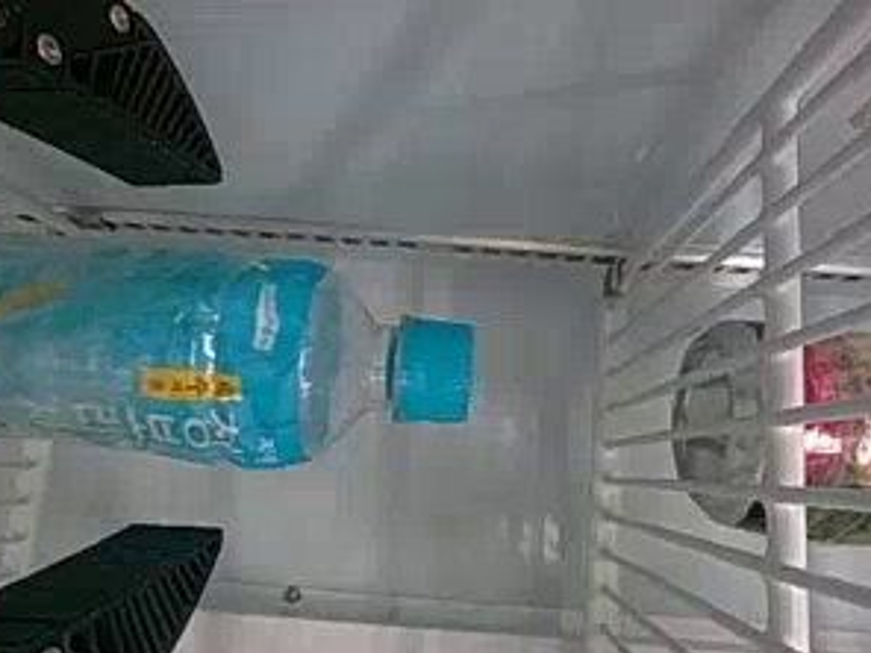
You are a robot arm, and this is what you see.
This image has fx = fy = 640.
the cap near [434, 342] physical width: 2.2 centimetres.
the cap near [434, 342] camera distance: 18.0 centimetres.
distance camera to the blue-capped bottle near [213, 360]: 16.0 centimetres.
